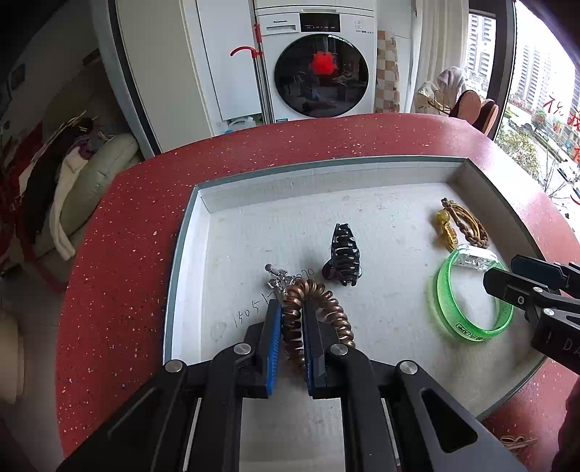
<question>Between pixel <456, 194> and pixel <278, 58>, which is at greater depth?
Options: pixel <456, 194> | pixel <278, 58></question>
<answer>pixel <278, 58></answer>
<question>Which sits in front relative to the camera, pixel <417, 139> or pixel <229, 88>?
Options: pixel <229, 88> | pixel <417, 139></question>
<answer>pixel <417, 139></answer>
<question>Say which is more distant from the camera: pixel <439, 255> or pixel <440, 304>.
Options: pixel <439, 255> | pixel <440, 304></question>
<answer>pixel <439, 255></answer>
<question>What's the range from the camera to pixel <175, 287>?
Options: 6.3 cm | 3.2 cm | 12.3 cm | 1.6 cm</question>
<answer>12.3 cm</answer>
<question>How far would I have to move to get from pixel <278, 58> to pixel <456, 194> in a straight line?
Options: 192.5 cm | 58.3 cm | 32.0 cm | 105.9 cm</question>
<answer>105.9 cm</answer>
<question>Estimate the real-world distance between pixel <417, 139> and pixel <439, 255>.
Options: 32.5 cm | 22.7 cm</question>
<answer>22.7 cm</answer>
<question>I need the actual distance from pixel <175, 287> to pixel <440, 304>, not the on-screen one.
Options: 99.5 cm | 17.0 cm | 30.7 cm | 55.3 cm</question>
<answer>17.0 cm</answer>
